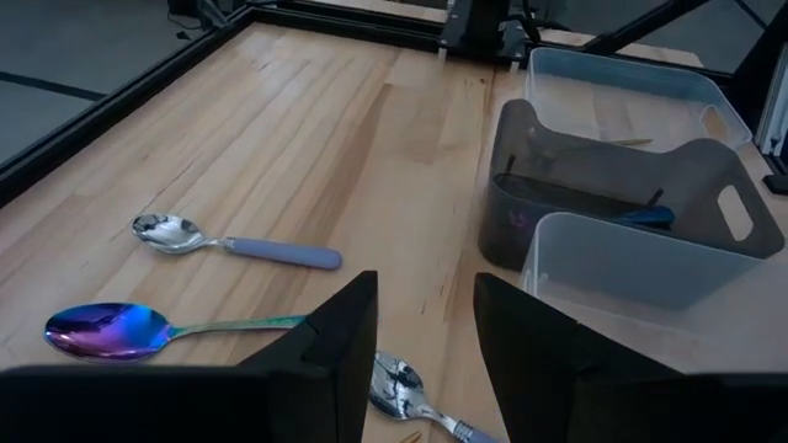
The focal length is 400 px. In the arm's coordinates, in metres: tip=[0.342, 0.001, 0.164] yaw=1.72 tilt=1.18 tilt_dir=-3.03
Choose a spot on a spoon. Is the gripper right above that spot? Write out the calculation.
Spoon: pixel (165, 231)
Going straight down, the gripper lands: below the picture
Offset right in the picture ≈ -0.181 m
Offset up in the picture ≈ 0.157 m
Picture right, in the arm's axes = (cos(yaw), sin(yaw)) = (cos(1.72), sin(1.72)) = (-0.149, 0.989)
Picture up, in the arm's axes = (-sin(yaw), cos(yaw)) = (-0.989, -0.149)
Move = offset right × picture right + offset up × picture up = -0.181 × (-0.149, 0.989) + 0.157 × (-0.989, -0.149) = (-0.128, -0.202) m
Target = tip + move = (0.342, 0.001) + (-0.128, -0.202) = (0.214, -0.201) m
Length of the move = √((-0.128)² + (-0.202)²) = 0.239 m
Lined up (within 0.02 m)? 0.239 ≥ 0.02, so no
